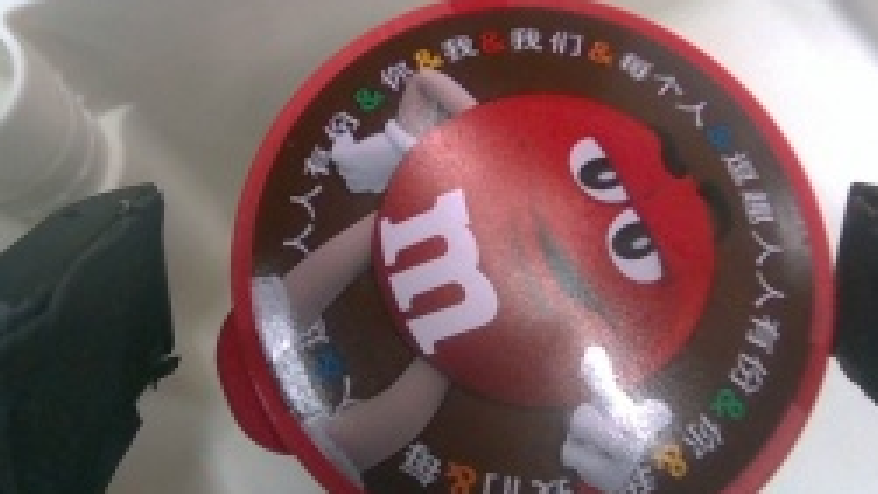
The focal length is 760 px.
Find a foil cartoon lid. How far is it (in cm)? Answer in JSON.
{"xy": [533, 282], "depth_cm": 7.7}
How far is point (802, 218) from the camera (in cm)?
8.2
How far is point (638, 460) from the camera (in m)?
0.072
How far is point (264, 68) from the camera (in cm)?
11.6
